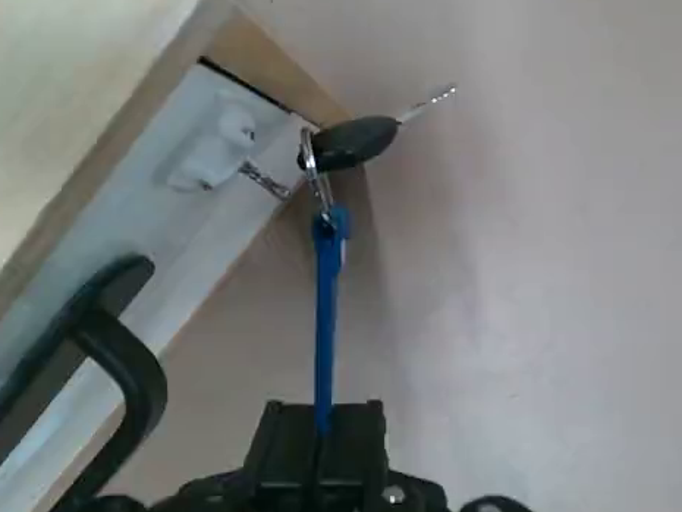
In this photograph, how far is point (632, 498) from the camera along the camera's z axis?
298mm

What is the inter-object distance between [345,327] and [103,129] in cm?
22.4

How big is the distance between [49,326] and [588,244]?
248mm

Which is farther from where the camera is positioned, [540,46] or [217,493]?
[540,46]

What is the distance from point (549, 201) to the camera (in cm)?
28.7

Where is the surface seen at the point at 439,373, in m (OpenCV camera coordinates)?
(0.053, 0.064, 0.305)

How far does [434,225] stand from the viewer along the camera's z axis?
0.974 feet

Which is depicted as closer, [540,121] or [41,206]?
[41,206]

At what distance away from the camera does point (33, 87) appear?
0.099 meters

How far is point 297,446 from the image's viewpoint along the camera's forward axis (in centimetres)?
12.5

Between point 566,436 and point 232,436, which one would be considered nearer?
point 566,436

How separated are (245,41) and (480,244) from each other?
204 mm

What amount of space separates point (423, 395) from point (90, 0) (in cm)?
25.8

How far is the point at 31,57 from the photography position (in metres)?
0.098

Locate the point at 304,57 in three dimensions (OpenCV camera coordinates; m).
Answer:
(-0.019, -0.103, 0.296)

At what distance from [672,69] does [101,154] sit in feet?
0.906

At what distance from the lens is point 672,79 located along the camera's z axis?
0.272 meters

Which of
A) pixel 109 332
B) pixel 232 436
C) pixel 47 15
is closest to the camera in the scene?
pixel 47 15

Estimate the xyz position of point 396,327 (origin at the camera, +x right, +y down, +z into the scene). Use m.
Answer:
(0.030, 0.039, 0.306)

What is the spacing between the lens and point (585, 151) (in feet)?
0.924

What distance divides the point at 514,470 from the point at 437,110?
19.7 centimetres

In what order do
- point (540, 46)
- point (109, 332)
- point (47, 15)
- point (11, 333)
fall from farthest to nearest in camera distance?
point (540, 46) > point (109, 332) > point (11, 333) > point (47, 15)

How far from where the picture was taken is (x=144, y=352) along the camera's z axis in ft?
0.523
